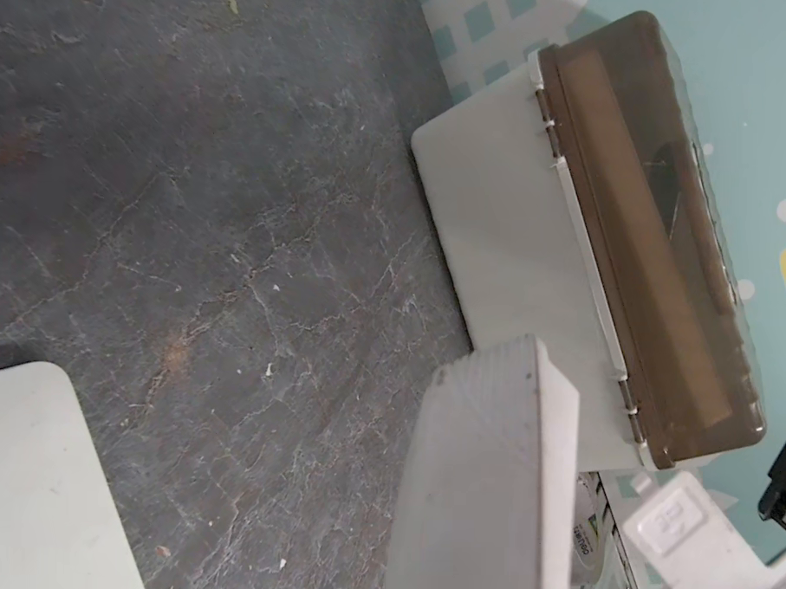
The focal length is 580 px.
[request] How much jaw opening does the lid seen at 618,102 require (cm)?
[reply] 9.2 cm.
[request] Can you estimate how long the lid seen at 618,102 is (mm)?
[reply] 313 mm.
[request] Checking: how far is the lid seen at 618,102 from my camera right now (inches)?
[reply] 17.1 in.
